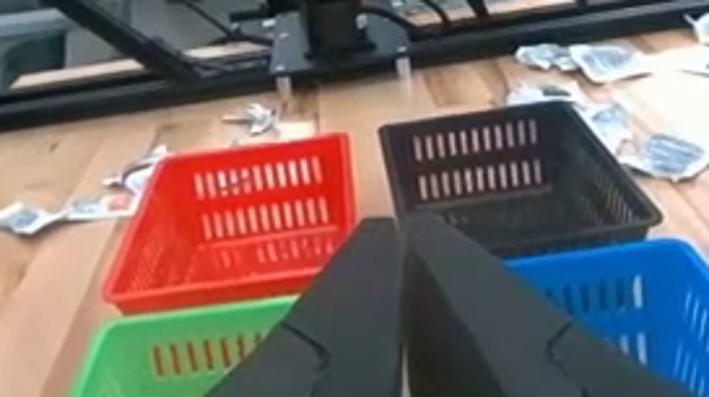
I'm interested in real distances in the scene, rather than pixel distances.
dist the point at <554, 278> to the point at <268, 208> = 8.1 inches
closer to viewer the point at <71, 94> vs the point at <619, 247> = the point at <619, 247>
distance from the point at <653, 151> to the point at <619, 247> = 8.4 inches
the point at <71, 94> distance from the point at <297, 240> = 15.0 inches
